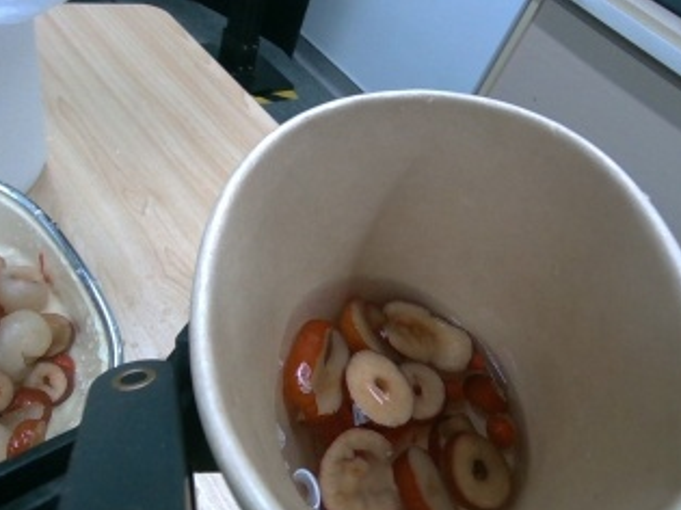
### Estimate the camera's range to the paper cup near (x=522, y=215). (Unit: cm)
9.8 centimeters

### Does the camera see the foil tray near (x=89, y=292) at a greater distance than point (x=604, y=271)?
yes

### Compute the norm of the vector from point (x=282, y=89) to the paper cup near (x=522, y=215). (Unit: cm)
170.4 centimeters

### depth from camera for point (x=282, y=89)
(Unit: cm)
168.3 centimeters

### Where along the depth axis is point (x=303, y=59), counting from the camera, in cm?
188.5 centimeters

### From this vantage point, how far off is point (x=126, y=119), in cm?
44.8 centimeters

